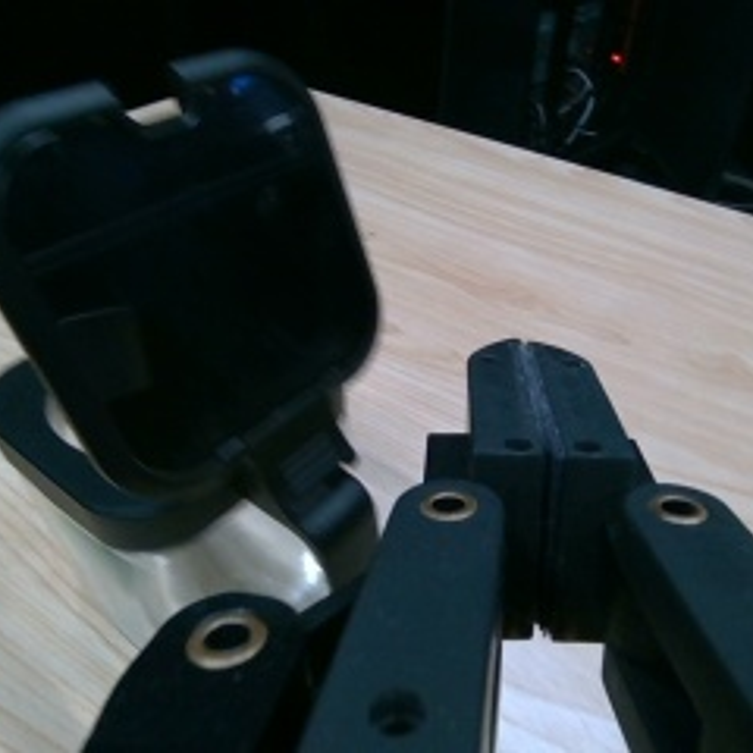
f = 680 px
Set the gripper width for the lid: how wide is it? Tell me briefly.
Around 2.5 inches, I'd say.

what depth is the lid at
Tell me briefly.
Approximately 4.7 inches.

